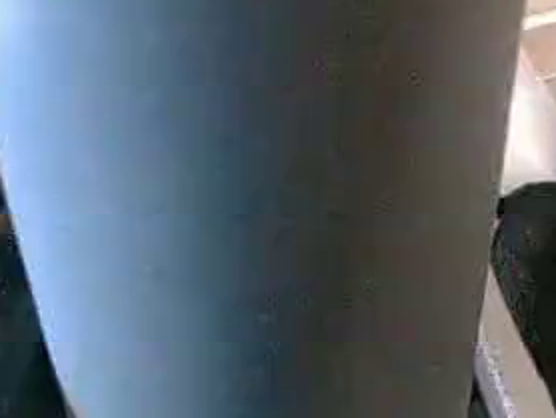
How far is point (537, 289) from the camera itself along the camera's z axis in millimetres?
84

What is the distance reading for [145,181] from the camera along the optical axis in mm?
49

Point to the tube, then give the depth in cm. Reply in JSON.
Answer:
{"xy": [245, 69], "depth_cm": 4.5}

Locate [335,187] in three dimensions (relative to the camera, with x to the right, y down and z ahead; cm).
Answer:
(0.4, -0.1, 5.0)

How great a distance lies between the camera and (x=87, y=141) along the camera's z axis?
49 millimetres

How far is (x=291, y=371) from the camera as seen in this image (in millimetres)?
58

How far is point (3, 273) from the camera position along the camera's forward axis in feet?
0.245

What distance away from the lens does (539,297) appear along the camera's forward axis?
0.275 feet

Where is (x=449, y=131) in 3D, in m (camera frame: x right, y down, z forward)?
(0.011, -0.005, 0.051)

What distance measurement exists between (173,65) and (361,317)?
23 millimetres

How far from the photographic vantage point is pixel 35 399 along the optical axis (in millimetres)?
68

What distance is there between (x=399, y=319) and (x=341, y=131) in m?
0.017

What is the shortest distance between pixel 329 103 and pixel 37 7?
0.71 inches

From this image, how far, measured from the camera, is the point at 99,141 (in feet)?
0.160
